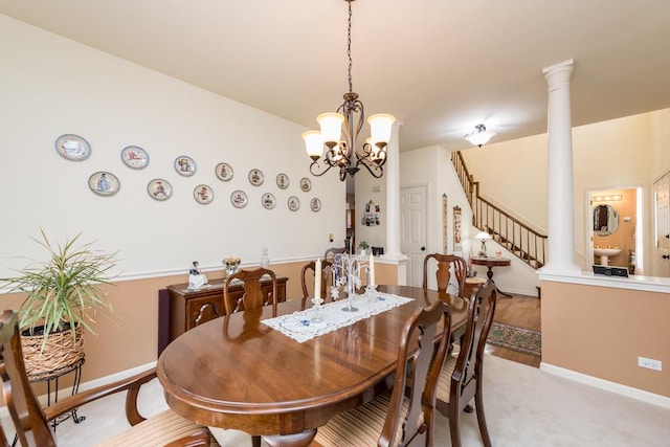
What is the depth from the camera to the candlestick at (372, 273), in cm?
193.7
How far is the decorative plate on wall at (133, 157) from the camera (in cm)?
253.7
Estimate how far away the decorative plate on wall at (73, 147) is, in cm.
224.4
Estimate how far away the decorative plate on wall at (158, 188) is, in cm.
267.4
